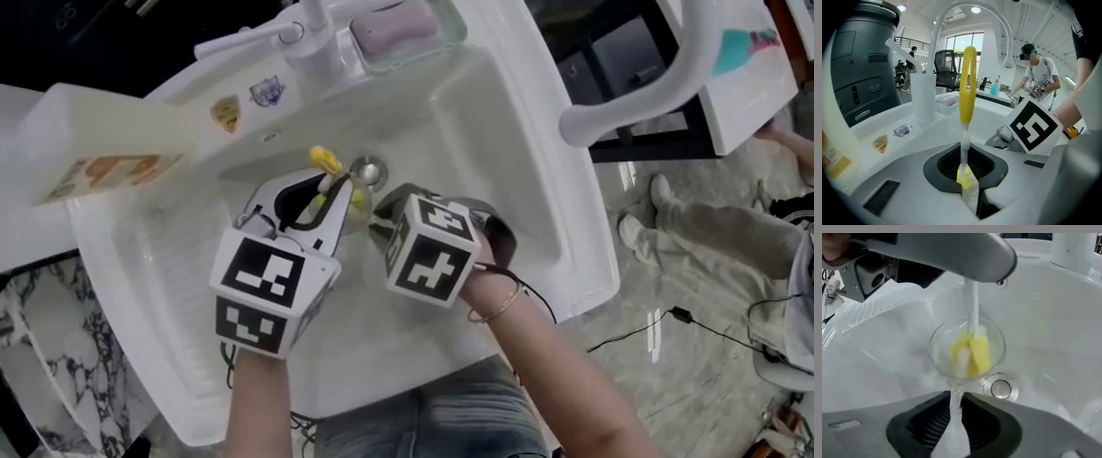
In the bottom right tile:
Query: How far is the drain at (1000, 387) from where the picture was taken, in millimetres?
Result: About 161 mm from the camera.
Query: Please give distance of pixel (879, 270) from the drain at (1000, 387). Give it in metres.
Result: That's roughly 0.219 m.
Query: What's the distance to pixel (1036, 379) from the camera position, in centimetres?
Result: The depth is 14.7 cm.
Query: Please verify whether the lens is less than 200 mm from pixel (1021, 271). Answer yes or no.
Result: yes
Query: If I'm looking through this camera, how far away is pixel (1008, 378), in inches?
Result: 6.5 in or so.
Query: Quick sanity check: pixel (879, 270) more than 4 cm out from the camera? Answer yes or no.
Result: yes
